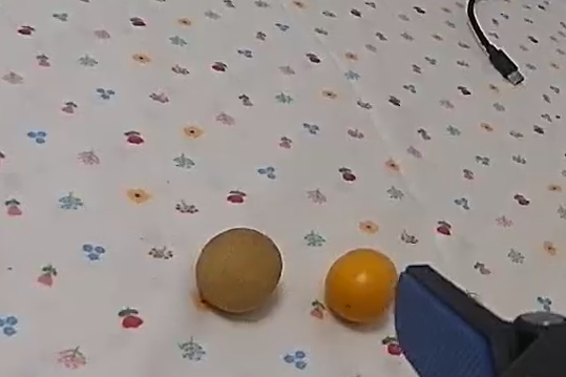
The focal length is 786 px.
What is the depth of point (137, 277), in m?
0.244
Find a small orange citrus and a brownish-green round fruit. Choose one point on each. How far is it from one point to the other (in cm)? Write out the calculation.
Small orange citrus: pixel (361, 285), depth ≈ 24.3 cm
Brownish-green round fruit: pixel (237, 270), depth ≈ 23.3 cm
Offset in the image plane ≈ 4.2 cm
Depth offset = 24.3 - 23.3 = 1.0 cm
Straight-line distance = √(offset in the image plane² + depth offset²) = √(4.2² + 1.0²) = 4.3 cm
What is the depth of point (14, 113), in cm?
29.4
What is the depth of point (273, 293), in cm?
25.4
